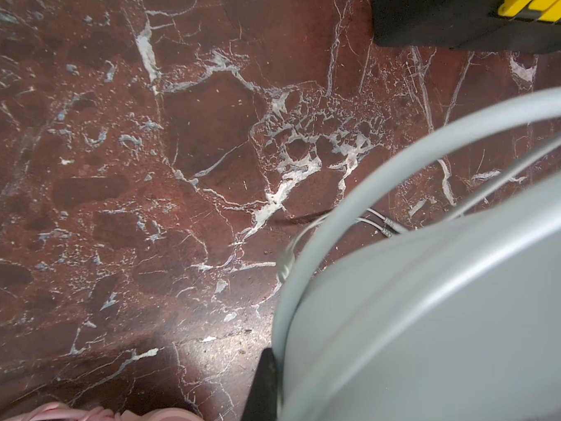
(1) Measure the straight-line distance from the spot at column 94, row 55 to the spot at column 3, row 92.
[a] 0.066 m [b] 0.104 m
Solution: a
(2) Measure the straight-line distance from the spot at column 234, row 241 to the spot at column 274, row 351.
[a] 0.193 m [b] 0.312 m [c] 0.120 m [d] 0.075 m
Solution: a
(3) Measure the straight-line distance from the spot at column 329, row 185 to the spot at column 270, row 206.
[a] 0.111 m [b] 0.174 m [c] 0.071 m [d] 0.046 m
Solution: c
(4) Which one is less deep in the scene, the spot at column 274, row 351 or the spot at column 3, row 92?
[a] the spot at column 3, row 92 [b] the spot at column 274, row 351
Solution: b
